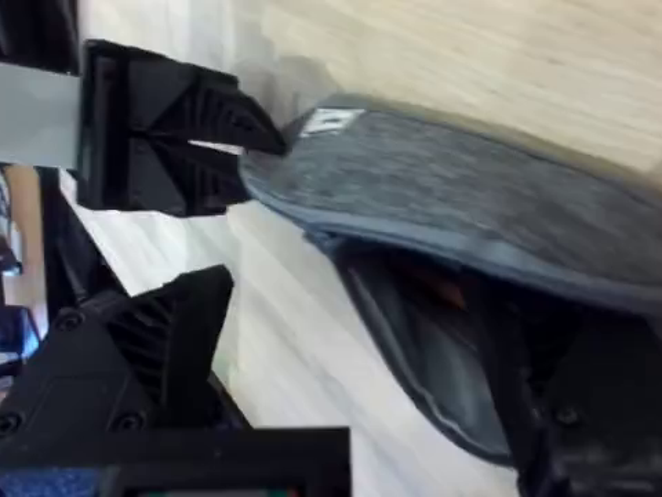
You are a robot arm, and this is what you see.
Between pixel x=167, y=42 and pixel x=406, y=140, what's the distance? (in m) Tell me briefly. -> Measured point to point, pixel x=167, y=42 and pixel x=406, y=140 are 0.36 m apart.
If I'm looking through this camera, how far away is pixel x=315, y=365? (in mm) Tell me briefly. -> From where the picture was taken, pixel x=315, y=365 is about 403 mm away.
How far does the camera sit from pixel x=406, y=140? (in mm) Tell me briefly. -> Pixel x=406, y=140 appears at a camera distance of 222 mm.
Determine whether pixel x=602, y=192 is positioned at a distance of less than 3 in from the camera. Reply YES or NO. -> NO
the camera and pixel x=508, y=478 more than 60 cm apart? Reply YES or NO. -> NO
